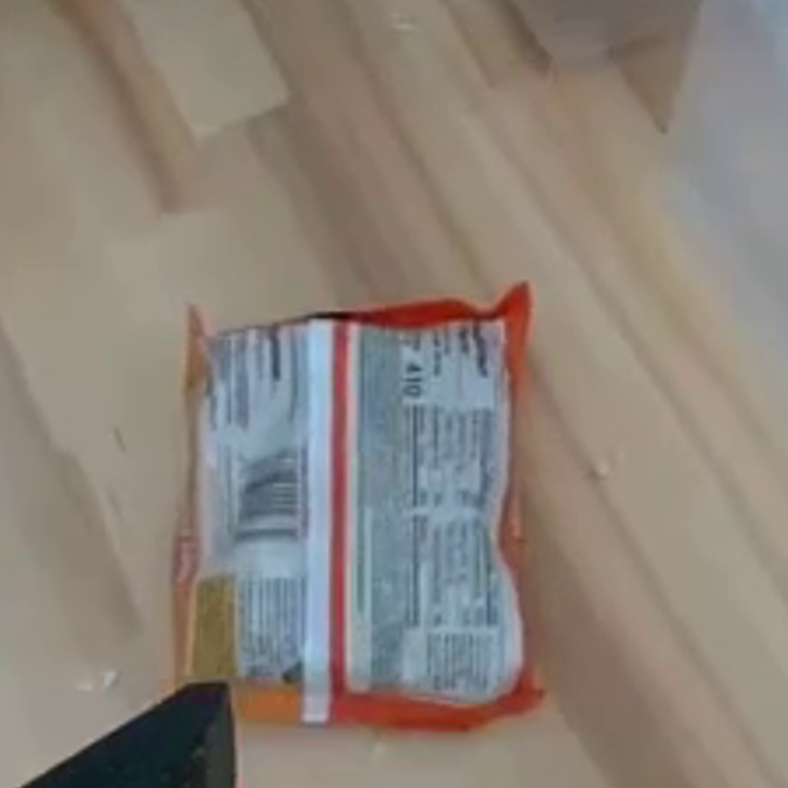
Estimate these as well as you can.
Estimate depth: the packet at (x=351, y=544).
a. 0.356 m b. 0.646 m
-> a
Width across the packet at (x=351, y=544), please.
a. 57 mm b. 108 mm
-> b
